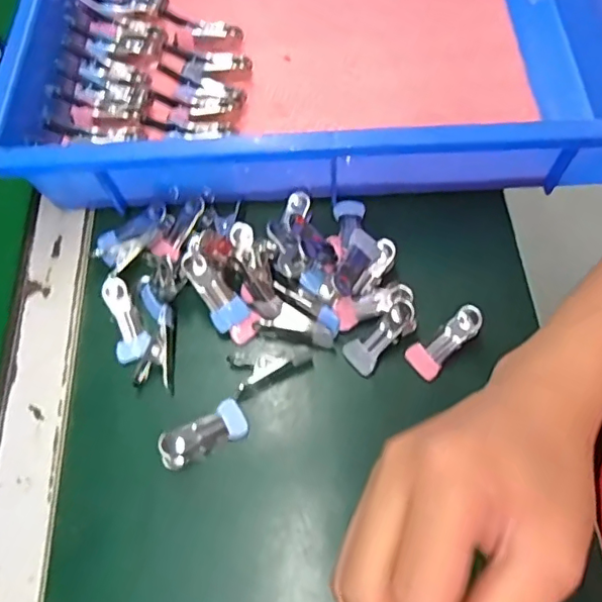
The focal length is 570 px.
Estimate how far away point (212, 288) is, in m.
0.349
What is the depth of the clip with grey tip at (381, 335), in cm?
35.6
